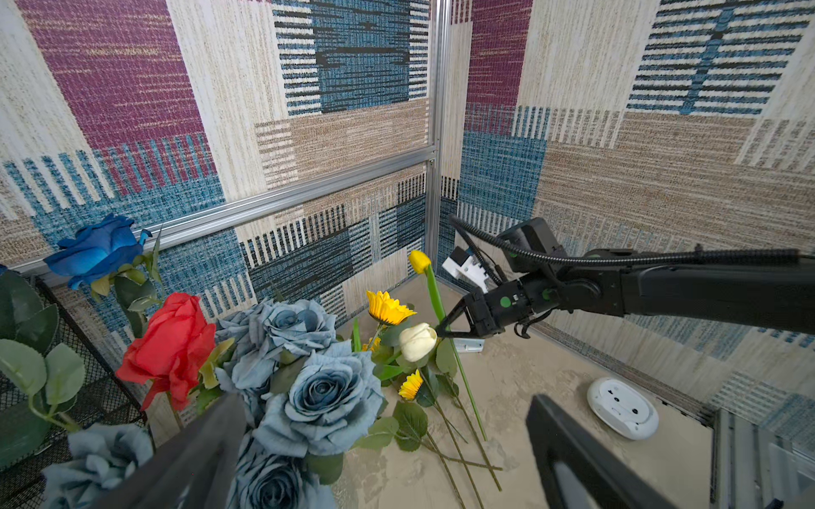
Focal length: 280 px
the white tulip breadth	4.4 cm
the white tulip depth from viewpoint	32.1 cm
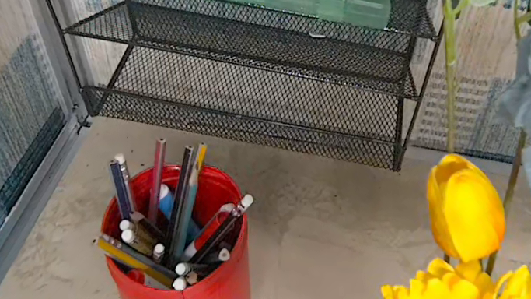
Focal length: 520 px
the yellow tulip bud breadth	3.2 cm
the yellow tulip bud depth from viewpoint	22.6 cm
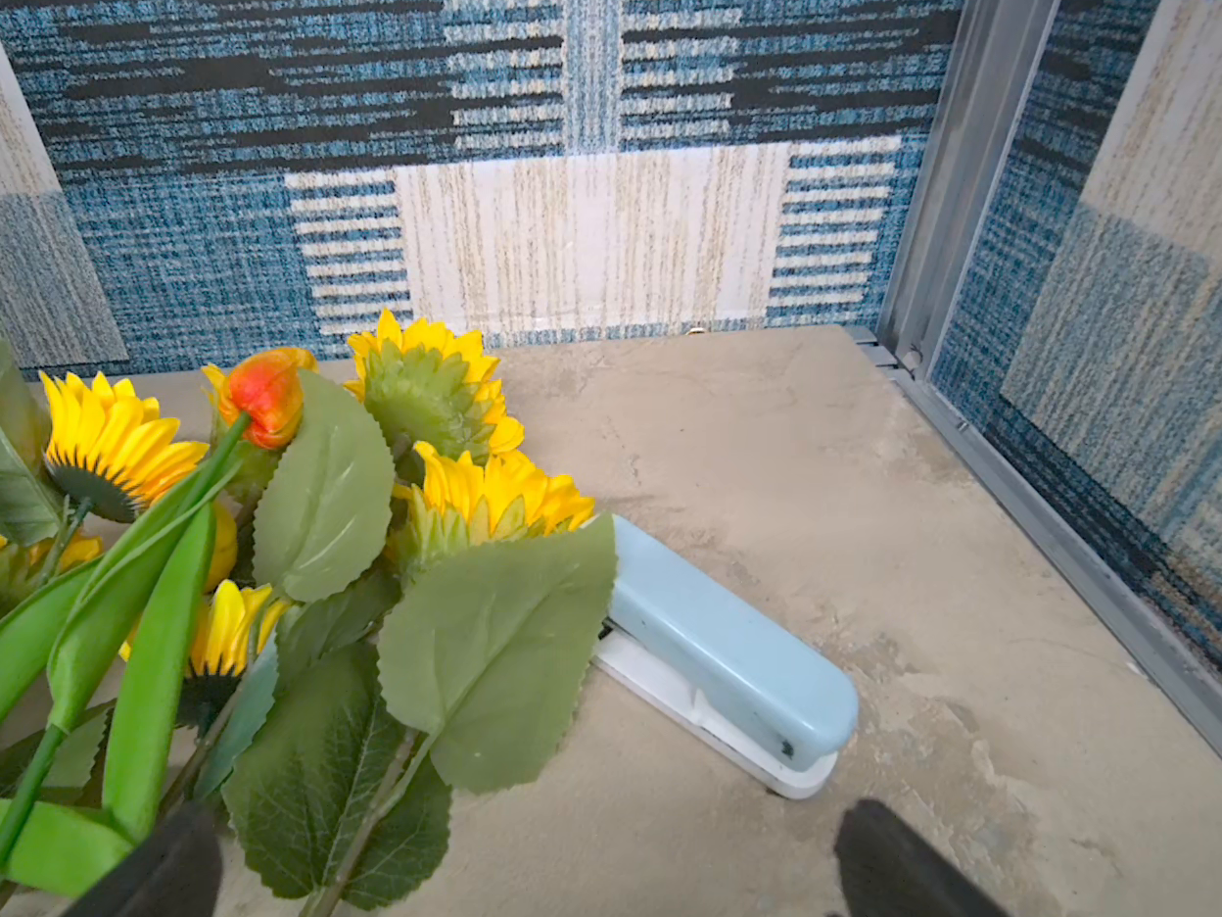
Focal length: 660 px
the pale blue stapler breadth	4.7 cm
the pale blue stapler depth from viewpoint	21.0 cm
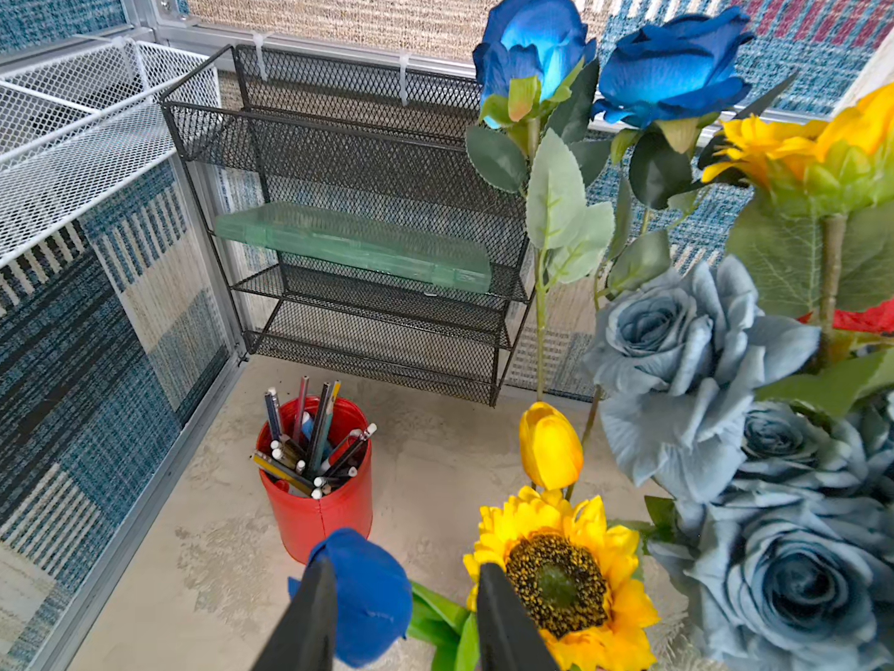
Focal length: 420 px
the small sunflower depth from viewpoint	21.5 cm
